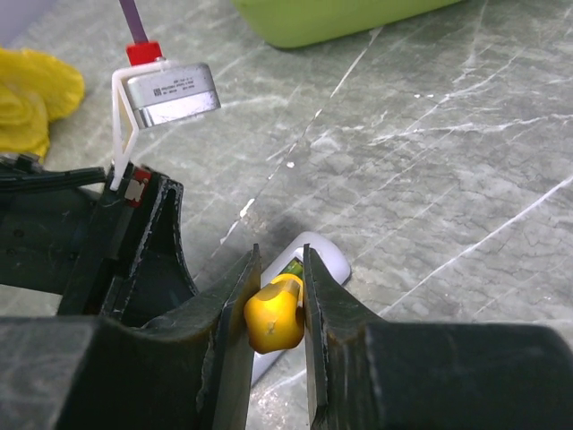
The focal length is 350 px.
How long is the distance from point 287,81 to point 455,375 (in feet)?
1.123

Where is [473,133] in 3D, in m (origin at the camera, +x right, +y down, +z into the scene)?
(0.138, -0.061, 0.269)

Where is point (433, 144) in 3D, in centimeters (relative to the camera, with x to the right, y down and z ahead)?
(11.0, -5.3, 27.3)

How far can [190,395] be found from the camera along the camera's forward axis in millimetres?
61

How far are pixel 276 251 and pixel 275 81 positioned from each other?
17.6 cm

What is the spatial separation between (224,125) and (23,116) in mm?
241

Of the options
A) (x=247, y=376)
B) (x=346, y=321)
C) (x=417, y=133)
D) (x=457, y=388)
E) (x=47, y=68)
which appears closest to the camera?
(x=457, y=388)

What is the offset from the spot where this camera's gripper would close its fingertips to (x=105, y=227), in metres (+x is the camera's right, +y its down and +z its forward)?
(-0.082, -0.012, 0.014)

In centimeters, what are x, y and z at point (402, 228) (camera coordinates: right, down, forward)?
(7.8, 1.1, 25.3)

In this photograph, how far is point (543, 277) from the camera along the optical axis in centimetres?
21.6

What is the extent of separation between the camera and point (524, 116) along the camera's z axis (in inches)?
10.39

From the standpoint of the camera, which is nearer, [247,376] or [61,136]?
[247,376]

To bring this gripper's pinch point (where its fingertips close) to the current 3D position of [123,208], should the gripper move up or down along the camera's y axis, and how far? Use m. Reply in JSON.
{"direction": "up", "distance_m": 0.021}

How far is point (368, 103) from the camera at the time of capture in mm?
306

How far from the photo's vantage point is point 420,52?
1.033ft

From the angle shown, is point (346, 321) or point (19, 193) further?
point (19, 193)

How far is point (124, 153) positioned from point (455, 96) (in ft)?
0.833

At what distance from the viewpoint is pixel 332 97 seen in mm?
319

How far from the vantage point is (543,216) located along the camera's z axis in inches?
9.09

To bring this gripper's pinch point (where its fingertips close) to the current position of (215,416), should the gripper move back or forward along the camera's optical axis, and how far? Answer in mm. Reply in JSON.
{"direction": "back", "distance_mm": 73}

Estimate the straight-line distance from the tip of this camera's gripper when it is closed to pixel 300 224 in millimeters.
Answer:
126

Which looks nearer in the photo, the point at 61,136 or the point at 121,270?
the point at 121,270

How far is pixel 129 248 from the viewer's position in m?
0.174

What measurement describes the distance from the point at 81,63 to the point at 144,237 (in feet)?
1.301

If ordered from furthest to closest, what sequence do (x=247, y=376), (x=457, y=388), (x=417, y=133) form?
(x=417, y=133), (x=247, y=376), (x=457, y=388)

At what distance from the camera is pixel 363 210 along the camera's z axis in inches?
10.47

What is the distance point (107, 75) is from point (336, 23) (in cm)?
28.4
